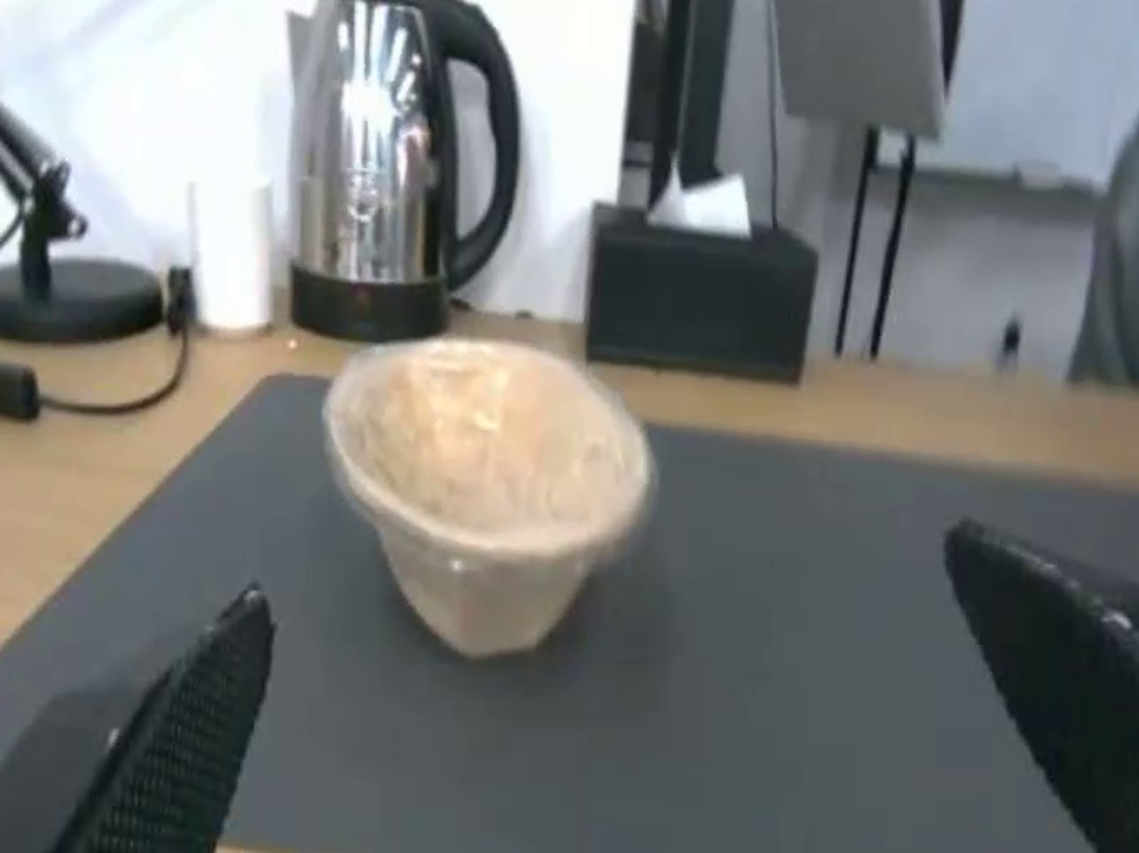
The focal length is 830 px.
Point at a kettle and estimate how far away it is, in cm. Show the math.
Location: (382, 256)
Edge pixels: (293, 148), (518, 160)
Apparent size = √((518 - 293)² + (160 - 148)²) = 225 px
Actual size ≈ 19.9 cm
Distance = focal length × actual size / apparent size = 830 × 19.9 / 225 = 73.4 cm
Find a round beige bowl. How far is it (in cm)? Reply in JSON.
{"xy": [499, 469], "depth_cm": 44.8}
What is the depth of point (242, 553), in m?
0.414
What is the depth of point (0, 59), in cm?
82.8
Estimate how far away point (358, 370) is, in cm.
42.1
